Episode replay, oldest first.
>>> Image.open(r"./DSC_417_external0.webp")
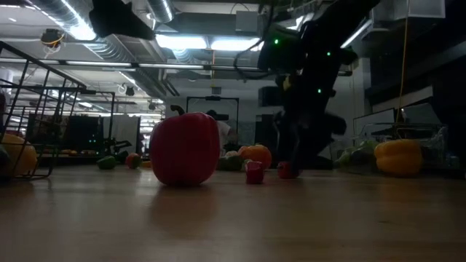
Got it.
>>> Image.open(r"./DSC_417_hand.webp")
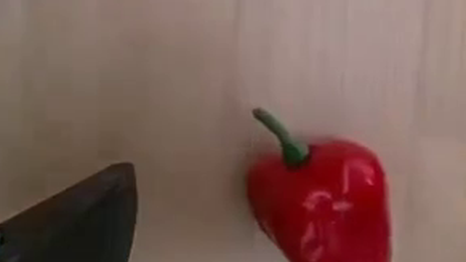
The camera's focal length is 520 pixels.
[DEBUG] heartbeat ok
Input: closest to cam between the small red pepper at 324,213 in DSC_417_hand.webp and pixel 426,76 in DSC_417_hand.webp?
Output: The small red pepper at 324,213 in DSC_417_hand.webp.
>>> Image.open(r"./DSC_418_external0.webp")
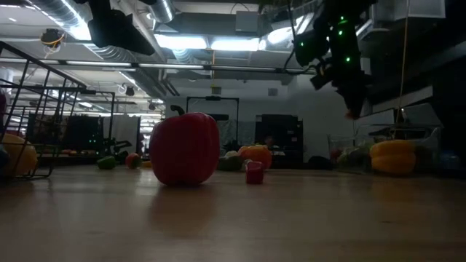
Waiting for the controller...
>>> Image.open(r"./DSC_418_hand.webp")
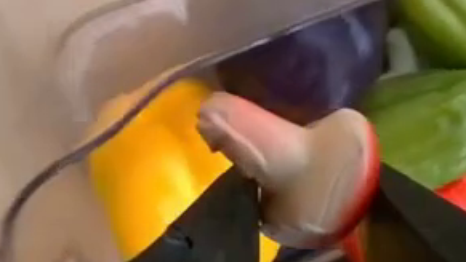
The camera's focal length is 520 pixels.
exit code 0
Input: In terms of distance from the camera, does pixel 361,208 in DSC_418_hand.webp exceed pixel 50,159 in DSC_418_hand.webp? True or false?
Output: False.
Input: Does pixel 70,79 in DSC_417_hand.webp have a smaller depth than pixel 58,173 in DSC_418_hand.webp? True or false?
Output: True.
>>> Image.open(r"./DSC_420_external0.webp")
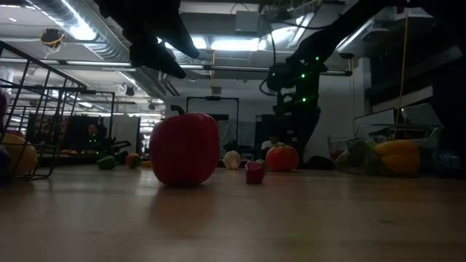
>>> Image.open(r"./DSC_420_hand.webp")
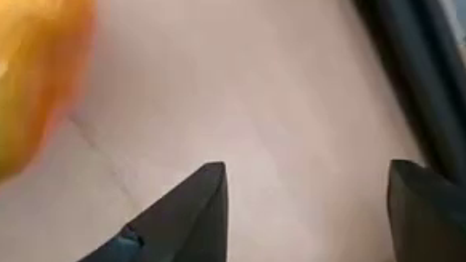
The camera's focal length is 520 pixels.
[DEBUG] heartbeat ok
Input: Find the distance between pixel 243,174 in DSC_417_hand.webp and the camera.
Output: 125 mm.
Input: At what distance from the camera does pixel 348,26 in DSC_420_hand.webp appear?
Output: 180 mm.
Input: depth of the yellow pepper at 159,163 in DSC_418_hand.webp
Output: 190 mm.
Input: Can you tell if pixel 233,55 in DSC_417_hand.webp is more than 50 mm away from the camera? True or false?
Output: True.
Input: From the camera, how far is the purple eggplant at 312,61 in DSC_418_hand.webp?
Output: 184 mm.
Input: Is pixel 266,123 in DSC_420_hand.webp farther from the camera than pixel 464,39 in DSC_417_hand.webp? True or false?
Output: True.
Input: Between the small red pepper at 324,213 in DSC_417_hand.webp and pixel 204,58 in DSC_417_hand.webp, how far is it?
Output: 45 mm.
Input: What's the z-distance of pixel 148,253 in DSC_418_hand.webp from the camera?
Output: 70 mm.
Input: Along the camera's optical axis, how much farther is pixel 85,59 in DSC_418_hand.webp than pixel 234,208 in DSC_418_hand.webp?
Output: 138 mm.
